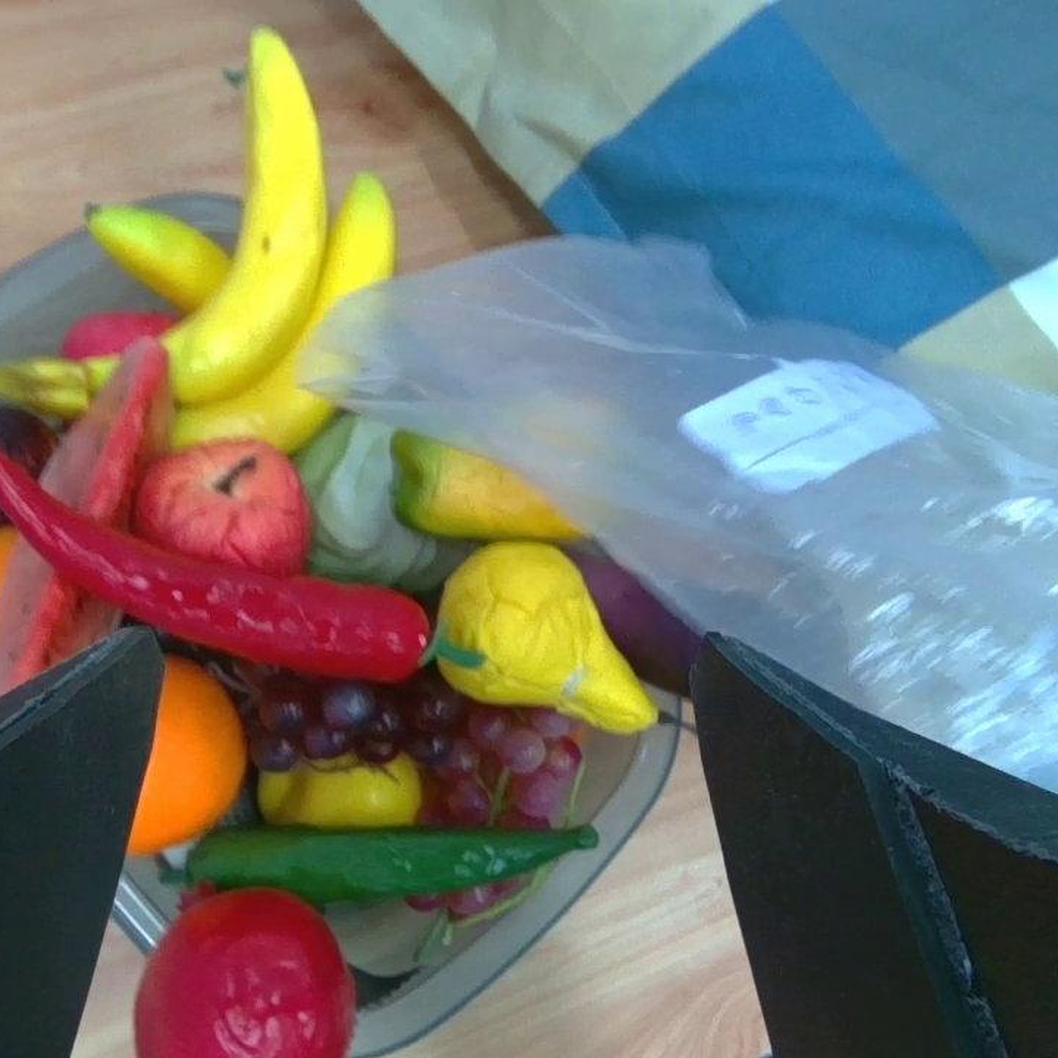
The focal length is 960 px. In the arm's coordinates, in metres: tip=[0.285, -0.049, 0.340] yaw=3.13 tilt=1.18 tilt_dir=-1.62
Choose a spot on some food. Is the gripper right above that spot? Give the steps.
Food: pixel (228, 507)
Going straight down, the gripper lands at: (374, 764)
Offset right in the image ≈ -0.057 m
Offset up in the image ≈ 0.084 m
Image right, in the arm's axes = (cos(yaw), sin(yaw)) = (cos(3.13), sin(3.13)) = (-1.000, 0.012)
Image up, in the arm's axes = (-sin(yaw), cos(yaw)) = (-0.012, -1.000)
Move = offset right * image right + offset up * image up = -0.057 * (-1.000, 0.012) + 0.084 * (-0.012, -1.000) = (0.056, -0.085) m
Target = tip + move = (0.285, -0.049) + (0.056, -0.085) = (0.341, -0.134) m
Length of the move = sqrt(0.056^2 + (-0.085)^2) = 0.102 m
Lined up (within 0.02 m)? 0.102 >= 0.02, so no
